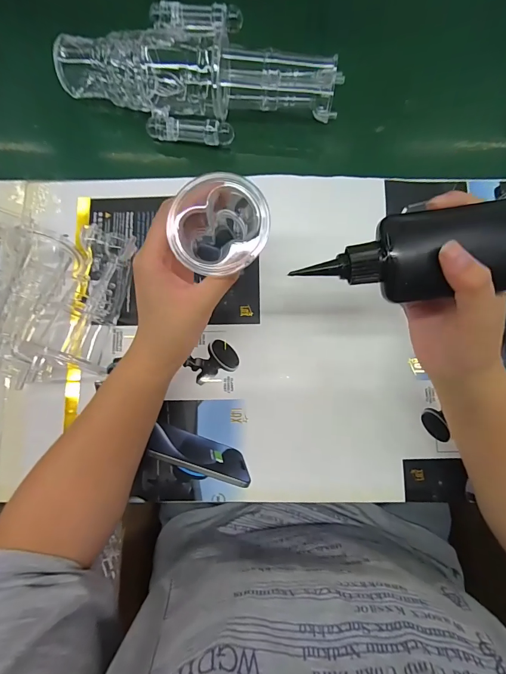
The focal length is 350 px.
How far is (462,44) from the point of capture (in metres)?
0.503

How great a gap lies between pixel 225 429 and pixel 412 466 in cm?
18.8

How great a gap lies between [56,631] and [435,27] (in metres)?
0.809

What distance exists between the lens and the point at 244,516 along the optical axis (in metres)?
0.430

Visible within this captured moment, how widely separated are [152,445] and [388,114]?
64.7 cm

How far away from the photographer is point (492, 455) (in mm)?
288

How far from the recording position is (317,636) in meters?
0.240

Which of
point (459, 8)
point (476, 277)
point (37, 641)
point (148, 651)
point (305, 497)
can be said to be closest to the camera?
point (476, 277)

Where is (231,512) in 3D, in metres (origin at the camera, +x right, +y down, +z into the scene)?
(-0.027, 0.220, 0.441)

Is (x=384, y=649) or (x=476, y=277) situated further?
(x=384, y=649)

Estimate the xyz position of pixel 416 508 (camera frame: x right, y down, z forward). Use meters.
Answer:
(0.217, 0.228, 0.467)

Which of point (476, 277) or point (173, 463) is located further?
point (173, 463)

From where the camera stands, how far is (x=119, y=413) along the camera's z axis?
28.0cm

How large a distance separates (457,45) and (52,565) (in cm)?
78.4

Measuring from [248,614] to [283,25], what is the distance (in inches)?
30.27

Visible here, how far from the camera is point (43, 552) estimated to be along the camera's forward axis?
0.865 ft

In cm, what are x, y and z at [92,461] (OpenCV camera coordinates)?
(-12.7, 9.9, 27.7)

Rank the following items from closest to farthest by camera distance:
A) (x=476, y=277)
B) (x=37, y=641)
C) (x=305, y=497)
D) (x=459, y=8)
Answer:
1. (x=476, y=277)
2. (x=37, y=641)
3. (x=305, y=497)
4. (x=459, y=8)

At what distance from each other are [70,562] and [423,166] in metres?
0.681

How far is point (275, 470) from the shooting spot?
341 millimetres

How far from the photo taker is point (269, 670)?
8.71 inches

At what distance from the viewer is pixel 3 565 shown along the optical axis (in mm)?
261

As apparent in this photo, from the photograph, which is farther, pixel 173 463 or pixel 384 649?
pixel 173 463
